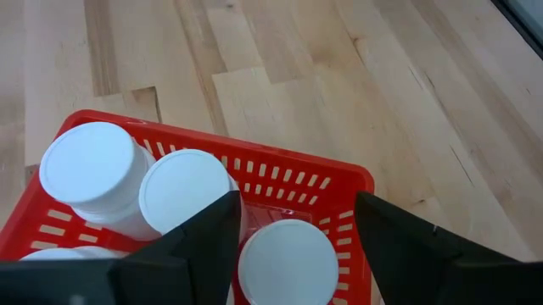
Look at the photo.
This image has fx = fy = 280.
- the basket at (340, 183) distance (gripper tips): 44 mm.
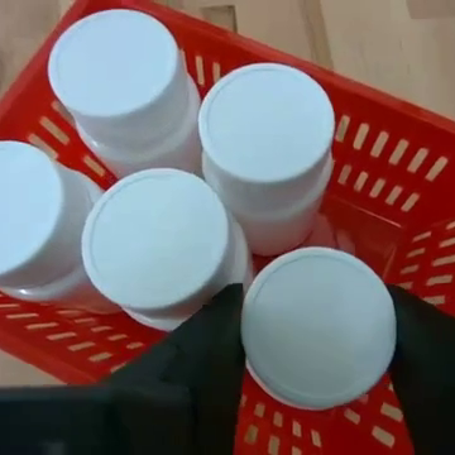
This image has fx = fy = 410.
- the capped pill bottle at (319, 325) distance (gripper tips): 22 mm.
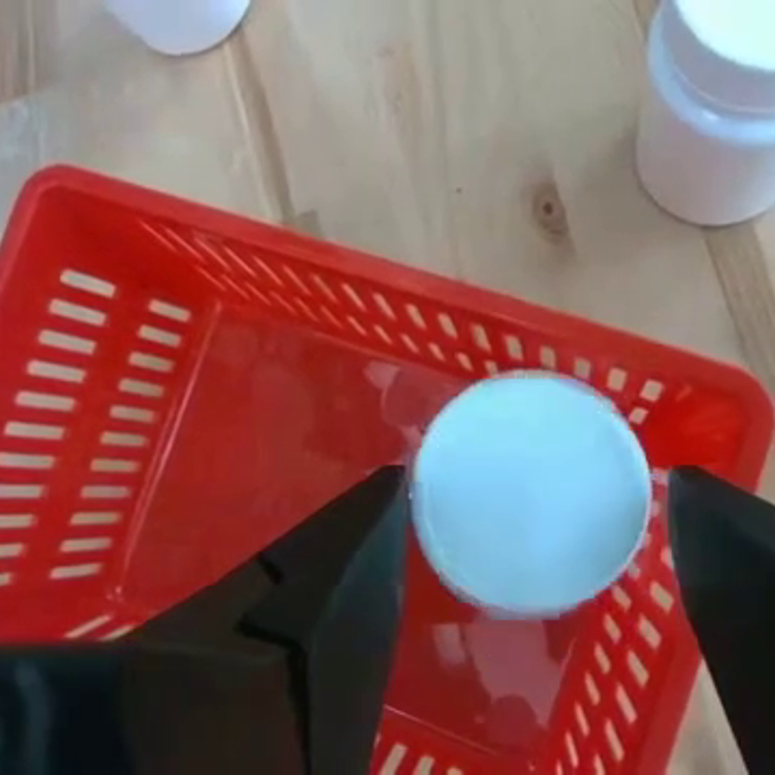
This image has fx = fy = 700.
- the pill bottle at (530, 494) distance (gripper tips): 8 mm.
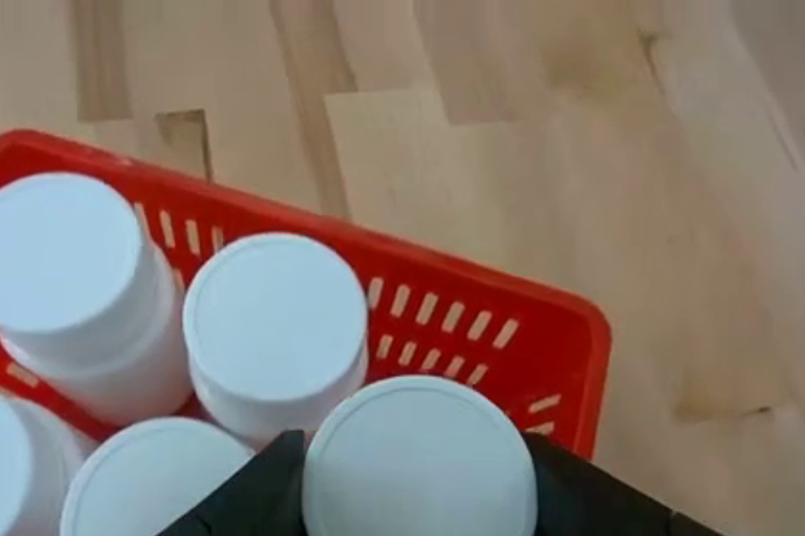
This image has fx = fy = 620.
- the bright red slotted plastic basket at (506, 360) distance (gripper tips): 60 mm.
